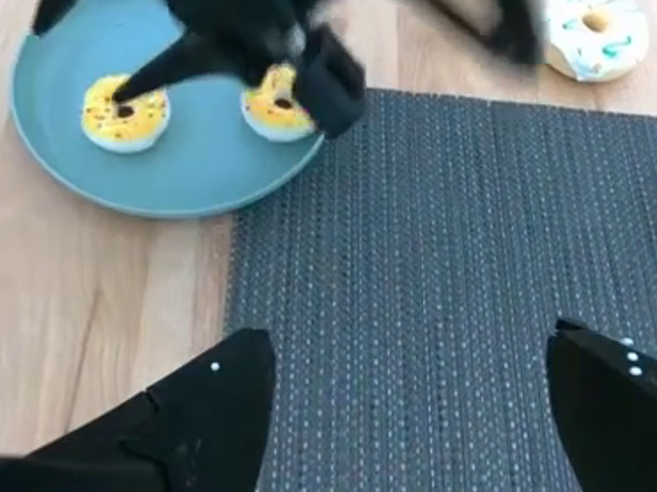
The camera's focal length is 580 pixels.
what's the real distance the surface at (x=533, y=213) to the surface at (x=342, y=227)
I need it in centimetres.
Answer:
About 12.0cm apart.
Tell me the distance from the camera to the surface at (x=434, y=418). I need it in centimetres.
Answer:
Roughly 29.2cm.
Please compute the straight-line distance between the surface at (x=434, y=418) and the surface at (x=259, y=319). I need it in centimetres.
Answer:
10.4cm or so.
